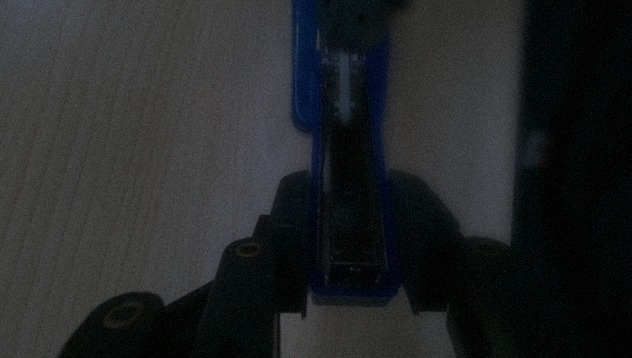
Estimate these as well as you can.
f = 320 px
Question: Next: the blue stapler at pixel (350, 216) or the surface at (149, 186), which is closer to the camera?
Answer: The blue stapler at pixel (350, 216)

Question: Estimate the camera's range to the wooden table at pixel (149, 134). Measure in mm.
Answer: 176 millimetres

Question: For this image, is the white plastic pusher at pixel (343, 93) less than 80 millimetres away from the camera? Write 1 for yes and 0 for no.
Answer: 0

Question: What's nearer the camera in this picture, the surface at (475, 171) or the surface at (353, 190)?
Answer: The surface at (353, 190)

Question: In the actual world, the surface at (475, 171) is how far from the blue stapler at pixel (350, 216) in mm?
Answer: 113 millimetres

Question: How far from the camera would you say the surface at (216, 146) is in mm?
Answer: 175 millimetres

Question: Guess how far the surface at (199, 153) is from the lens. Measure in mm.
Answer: 174 millimetres

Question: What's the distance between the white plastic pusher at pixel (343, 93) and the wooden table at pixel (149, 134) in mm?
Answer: 116 millimetres

